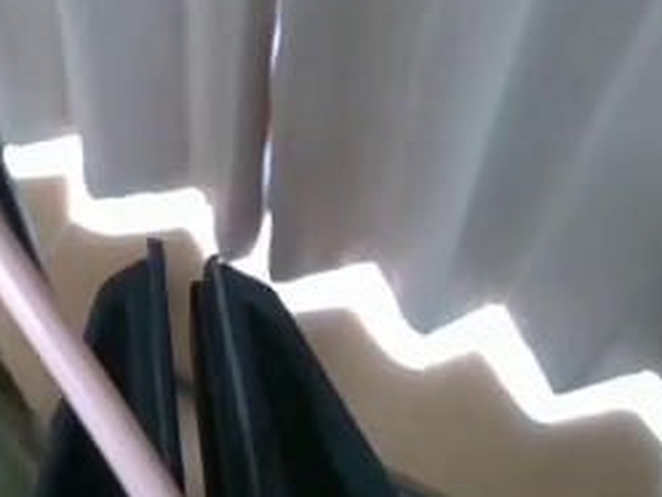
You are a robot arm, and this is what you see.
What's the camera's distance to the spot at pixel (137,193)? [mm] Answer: roughly 1072 mm
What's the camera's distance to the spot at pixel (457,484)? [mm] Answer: roughly 1026 mm
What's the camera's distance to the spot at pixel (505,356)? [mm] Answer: roughly 1110 mm
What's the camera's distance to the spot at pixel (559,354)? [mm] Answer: roughly 1098 mm
